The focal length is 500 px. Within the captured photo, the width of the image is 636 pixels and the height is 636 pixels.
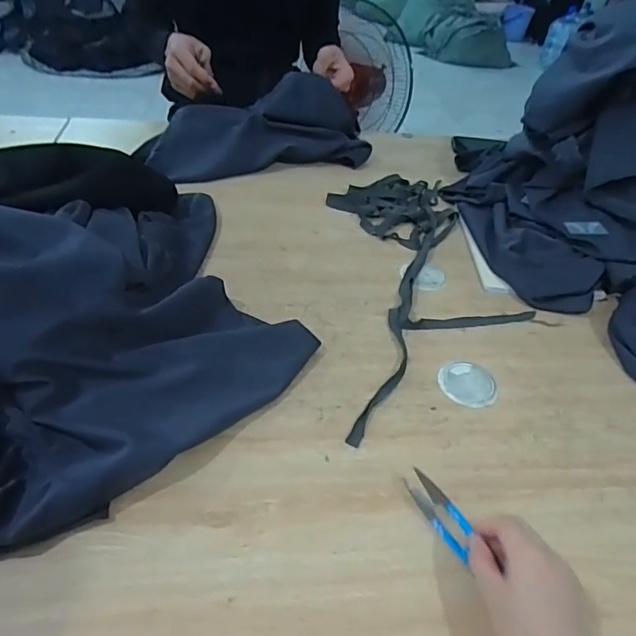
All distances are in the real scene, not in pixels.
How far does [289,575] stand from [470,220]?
60.8 centimetres

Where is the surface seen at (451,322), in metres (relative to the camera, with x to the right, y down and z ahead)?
(0.172, 0.006, 0.642)

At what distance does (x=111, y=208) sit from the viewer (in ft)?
2.006

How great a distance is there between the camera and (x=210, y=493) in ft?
1.479

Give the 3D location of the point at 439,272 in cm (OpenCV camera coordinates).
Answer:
(17.3, -6.4, 70.9)

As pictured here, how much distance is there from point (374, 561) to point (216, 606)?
0.131 meters

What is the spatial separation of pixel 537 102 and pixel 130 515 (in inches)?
29.90

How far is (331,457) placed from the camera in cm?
48.4

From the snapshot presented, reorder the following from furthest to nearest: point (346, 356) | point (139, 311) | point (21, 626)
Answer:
point (346, 356) > point (139, 311) > point (21, 626)

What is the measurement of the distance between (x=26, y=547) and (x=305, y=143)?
28.78 inches

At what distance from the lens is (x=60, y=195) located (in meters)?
0.578

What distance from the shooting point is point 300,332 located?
565 mm

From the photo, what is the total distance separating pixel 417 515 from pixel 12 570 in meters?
0.333

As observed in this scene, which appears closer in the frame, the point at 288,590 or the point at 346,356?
the point at 288,590

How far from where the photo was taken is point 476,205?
0.817m

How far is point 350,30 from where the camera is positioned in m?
1.355

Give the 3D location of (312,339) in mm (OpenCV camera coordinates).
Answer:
(-7, 25, 566)

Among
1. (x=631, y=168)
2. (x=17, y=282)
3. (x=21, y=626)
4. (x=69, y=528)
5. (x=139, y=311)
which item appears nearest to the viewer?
(x=21, y=626)

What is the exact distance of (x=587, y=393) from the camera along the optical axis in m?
0.576

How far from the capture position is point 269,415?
0.513m

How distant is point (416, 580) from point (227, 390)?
9.55 inches

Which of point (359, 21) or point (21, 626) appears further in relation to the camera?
point (359, 21)

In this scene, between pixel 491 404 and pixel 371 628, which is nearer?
pixel 371 628
